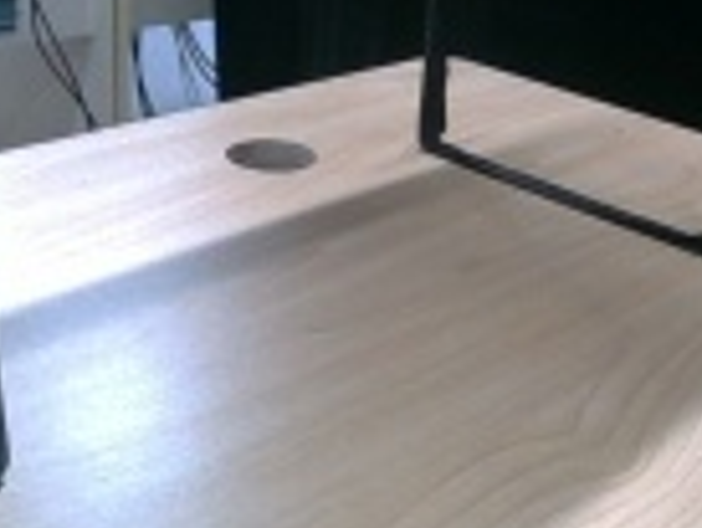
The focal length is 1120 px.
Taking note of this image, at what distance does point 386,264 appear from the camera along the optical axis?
60.7 cm

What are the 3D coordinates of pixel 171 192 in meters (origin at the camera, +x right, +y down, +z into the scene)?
(-0.108, -0.044, 0.686)

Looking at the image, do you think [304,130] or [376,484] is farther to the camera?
[304,130]

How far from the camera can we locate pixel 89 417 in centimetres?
45.0

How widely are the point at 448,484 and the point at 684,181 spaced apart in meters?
0.42

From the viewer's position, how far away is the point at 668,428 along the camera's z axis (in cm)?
46.5

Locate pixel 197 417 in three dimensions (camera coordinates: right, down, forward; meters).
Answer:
(-0.060, 0.061, 0.454)

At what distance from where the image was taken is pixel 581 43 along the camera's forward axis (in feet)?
4.57

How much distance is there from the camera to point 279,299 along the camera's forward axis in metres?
0.56

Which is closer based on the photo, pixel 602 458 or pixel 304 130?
pixel 602 458

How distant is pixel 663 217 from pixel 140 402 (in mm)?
371

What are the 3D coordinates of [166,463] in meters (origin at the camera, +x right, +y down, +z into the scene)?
(-0.068, 0.073, 0.423)

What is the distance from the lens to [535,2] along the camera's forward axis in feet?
4.69

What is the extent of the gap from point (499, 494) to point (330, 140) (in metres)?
0.43

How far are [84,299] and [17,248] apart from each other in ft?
0.24

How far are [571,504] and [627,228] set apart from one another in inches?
11.68

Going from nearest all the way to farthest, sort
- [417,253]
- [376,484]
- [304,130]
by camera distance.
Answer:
[376,484]
[417,253]
[304,130]

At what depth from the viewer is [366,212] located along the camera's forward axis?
676 millimetres

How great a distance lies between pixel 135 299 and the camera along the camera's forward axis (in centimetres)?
54.6

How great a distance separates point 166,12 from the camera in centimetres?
207.9

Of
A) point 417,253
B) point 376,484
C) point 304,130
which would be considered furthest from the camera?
point 304,130

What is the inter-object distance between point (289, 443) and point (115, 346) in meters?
0.11
